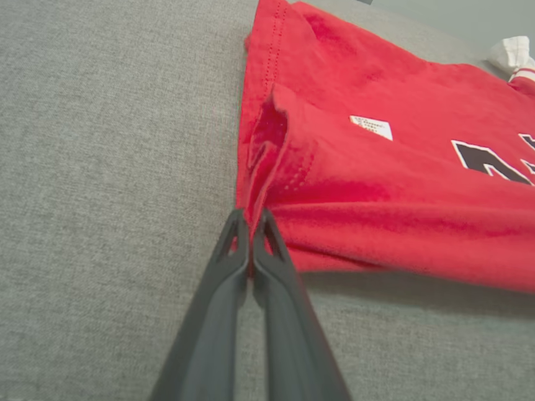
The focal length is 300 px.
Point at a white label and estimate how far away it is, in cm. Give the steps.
Position in the image: (374, 125)
Endpoints: (353, 115), (391, 132)
Size in pixels = sqrt((391 - 353)**2 + (132 - 115)**2) = 42 px
Real size ~ 2.7 cm
Depth = focal length * real size / size in pixels = 300 * 2.7 / 42 = 19.3 cm
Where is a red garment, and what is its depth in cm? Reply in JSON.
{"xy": [465, 239], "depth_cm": 14.3}
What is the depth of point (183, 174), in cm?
14.1
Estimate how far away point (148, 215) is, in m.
0.13
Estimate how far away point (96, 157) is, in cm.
13.5
